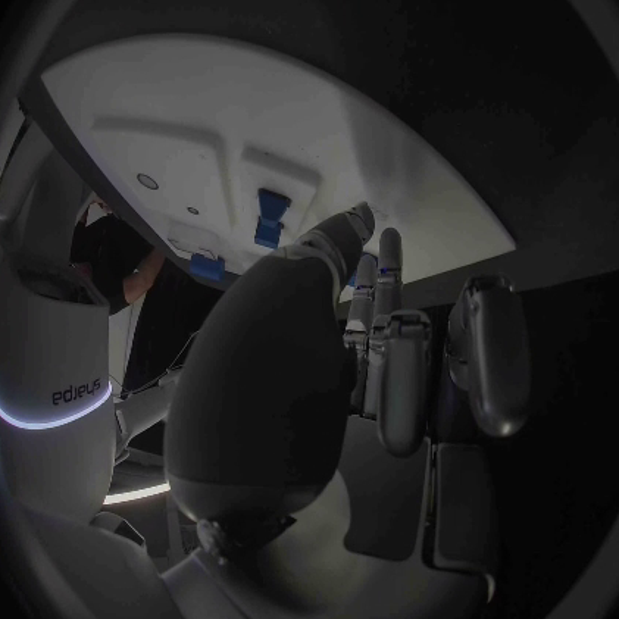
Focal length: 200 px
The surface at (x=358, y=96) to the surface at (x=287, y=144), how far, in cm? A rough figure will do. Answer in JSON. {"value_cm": 5}
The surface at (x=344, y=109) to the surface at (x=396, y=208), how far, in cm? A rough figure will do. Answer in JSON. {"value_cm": 7}
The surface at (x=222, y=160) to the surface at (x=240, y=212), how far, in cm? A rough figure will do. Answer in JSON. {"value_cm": 6}
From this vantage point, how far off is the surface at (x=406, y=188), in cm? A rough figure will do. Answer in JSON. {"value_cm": 10}
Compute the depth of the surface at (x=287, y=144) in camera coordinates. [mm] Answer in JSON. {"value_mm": 97}
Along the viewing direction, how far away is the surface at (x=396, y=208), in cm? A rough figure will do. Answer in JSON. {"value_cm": 12}
